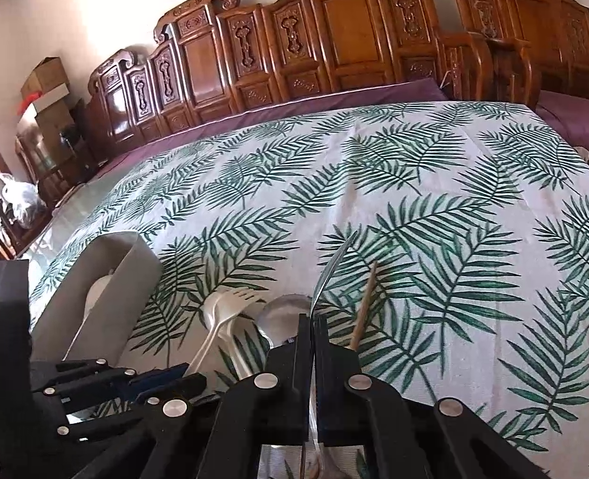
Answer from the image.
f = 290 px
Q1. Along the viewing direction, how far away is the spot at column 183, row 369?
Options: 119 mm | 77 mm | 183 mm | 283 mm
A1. 183 mm

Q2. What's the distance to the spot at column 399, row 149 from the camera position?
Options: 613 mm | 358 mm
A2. 358 mm

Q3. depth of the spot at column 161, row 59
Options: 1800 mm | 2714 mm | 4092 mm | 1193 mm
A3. 1193 mm

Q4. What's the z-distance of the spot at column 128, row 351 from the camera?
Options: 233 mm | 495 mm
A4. 233 mm

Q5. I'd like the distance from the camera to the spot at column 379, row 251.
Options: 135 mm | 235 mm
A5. 235 mm

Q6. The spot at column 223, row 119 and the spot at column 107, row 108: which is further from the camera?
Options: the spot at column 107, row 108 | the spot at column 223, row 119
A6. the spot at column 107, row 108

